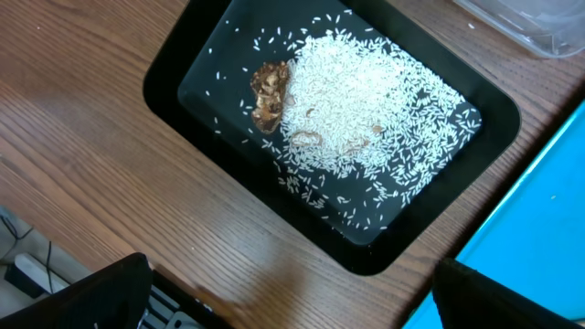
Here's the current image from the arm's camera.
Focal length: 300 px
In the gripper's forward direction, the gap from the tips to the brown food scrap at pixel [271, 77] measures 19 centimeters.
Relative to the jaws, the side-to-side position of the black tray at pixel [366, 251] is 7 centimeters to the right.
Measured sideways from the fingers, the position of the brown food scrap at pixel [271, 77] is 2 centimeters to the left.
The gripper's remaining advance to be level with the black tray at pixel [366, 251] is 15 centimeters.
